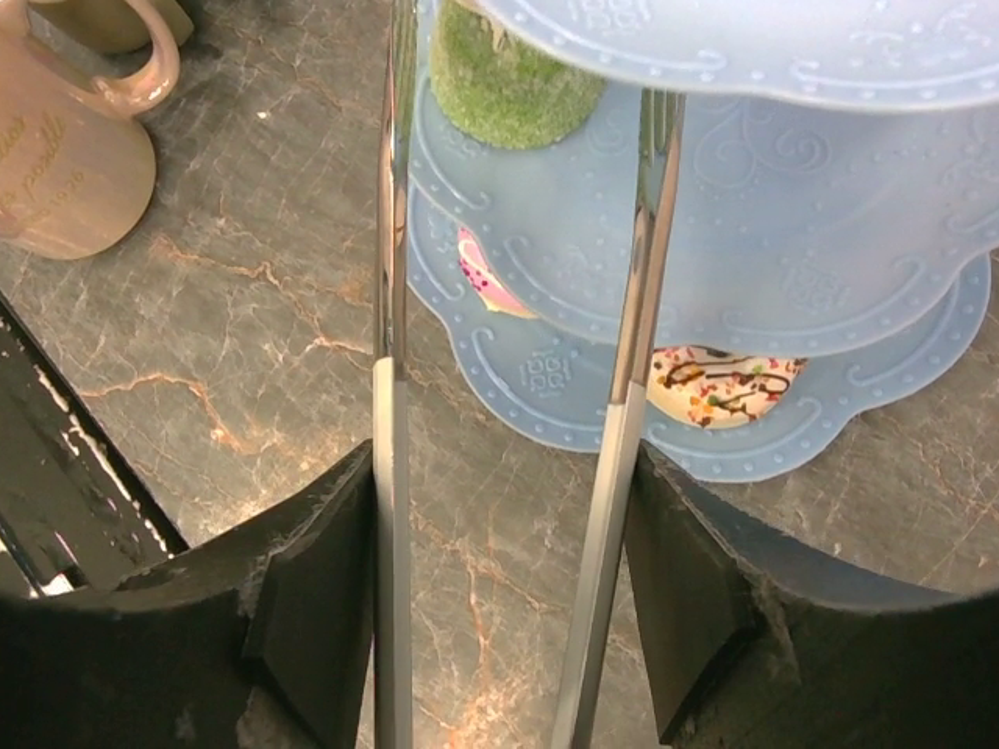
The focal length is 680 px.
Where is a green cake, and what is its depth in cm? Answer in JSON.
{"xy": [519, 100], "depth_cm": 19.8}
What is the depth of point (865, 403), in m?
0.272
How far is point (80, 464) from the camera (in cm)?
32.2
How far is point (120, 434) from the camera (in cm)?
32.3
